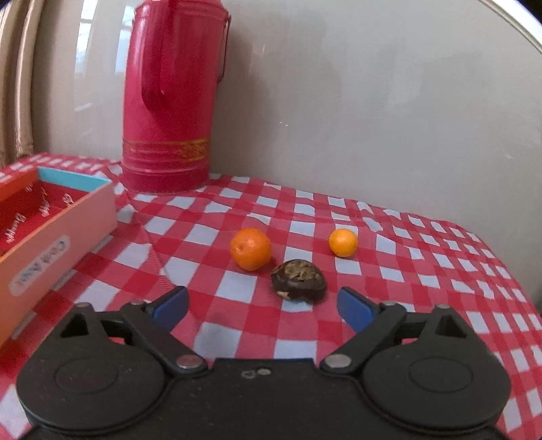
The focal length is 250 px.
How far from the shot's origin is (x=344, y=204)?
0.410 m

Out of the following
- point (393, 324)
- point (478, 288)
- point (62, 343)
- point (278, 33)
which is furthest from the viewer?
point (278, 33)

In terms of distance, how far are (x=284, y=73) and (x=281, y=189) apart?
0.664ft

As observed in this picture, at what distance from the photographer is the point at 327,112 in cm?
38.8

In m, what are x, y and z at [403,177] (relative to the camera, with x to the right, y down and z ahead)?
(0.259, -0.099, 0.414)

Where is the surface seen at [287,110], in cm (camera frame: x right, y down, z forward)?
(3.8, -20.5, 39.8)

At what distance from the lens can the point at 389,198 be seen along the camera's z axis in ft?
1.439

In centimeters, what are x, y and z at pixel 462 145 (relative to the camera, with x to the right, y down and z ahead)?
(38.4, -16.4, 35.8)

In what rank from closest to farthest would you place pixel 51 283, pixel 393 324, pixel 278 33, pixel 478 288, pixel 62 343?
pixel 62 343 < pixel 393 324 < pixel 51 283 < pixel 478 288 < pixel 278 33

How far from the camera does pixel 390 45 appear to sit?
0.307 metres

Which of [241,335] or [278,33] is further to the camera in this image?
[278,33]

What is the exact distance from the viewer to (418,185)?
1.361ft

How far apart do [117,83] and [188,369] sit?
0.573 metres

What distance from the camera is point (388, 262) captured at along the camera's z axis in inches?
10.99

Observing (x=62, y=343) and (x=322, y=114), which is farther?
(x=322, y=114)

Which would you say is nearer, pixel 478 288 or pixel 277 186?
pixel 478 288

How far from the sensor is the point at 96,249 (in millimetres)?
219

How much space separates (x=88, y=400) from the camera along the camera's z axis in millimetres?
34

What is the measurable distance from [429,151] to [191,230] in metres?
0.429

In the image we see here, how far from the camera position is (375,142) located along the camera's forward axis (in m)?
0.397

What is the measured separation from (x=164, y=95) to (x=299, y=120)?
0.231 metres

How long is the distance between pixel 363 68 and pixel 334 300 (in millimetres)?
374

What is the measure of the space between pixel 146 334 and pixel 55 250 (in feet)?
0.558
